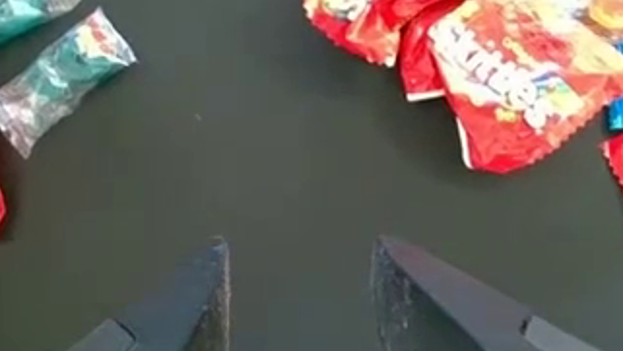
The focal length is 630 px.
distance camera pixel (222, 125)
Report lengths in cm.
28 cm
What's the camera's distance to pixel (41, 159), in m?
0.29 m
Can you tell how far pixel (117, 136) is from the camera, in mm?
284 mm
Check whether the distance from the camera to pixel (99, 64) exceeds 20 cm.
Yes
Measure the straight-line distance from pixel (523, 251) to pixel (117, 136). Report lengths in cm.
18 cm
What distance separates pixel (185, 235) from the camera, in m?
0.28 m
